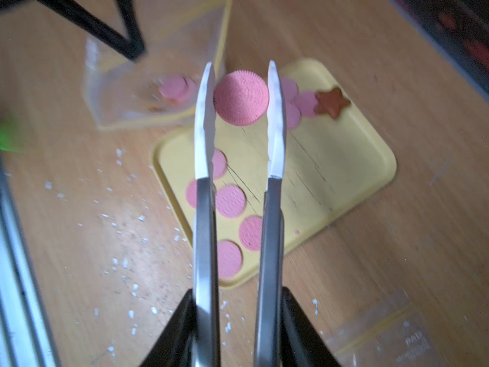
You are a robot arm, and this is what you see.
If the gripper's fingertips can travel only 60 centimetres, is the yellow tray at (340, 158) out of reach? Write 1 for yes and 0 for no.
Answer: 0
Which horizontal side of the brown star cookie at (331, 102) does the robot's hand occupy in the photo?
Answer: left
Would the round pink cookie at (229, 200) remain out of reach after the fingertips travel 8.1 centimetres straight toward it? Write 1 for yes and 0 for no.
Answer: 1
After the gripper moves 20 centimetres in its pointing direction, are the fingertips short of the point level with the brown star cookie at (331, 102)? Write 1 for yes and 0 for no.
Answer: 1
